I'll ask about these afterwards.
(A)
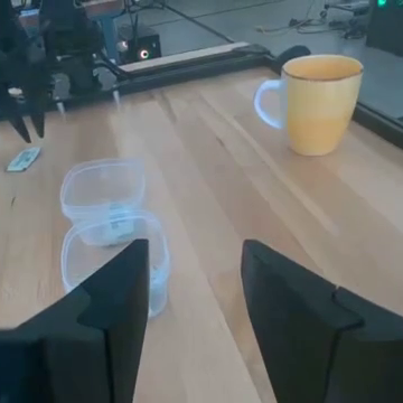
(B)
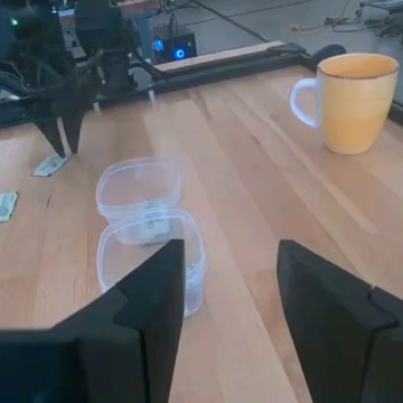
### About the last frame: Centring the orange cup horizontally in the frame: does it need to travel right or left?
Left

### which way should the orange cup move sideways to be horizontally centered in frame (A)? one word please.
Left

